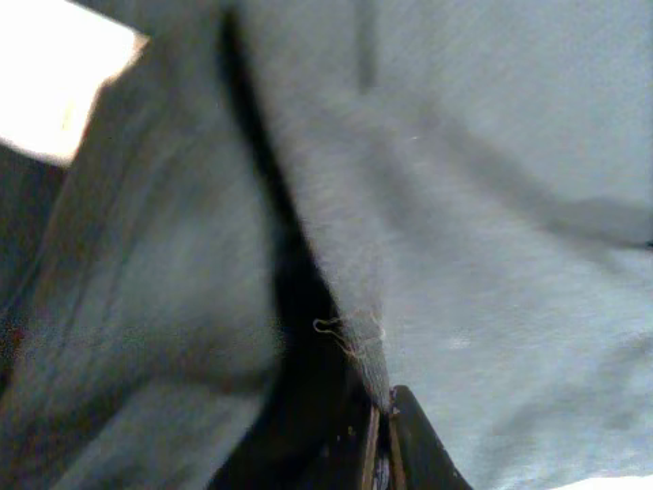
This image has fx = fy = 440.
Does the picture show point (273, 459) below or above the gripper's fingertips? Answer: below
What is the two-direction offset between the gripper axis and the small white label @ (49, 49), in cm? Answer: left: 6.7, then up: 6.9
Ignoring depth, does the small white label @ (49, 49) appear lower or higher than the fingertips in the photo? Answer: higher
